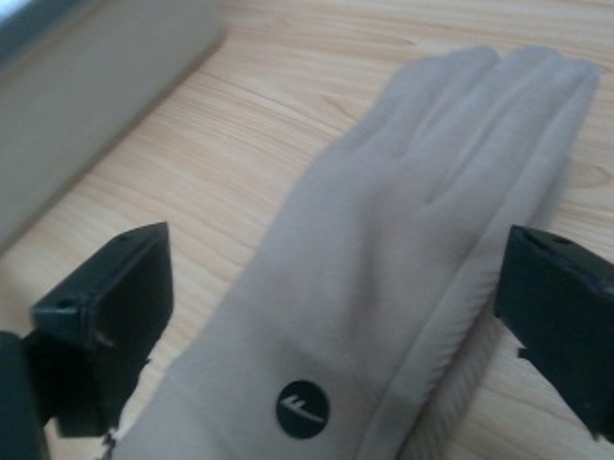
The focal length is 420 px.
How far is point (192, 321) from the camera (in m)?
0.179
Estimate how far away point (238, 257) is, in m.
0.191
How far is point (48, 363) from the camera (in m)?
0.066
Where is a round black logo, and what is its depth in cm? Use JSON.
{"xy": [304, 407], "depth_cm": 11.8}
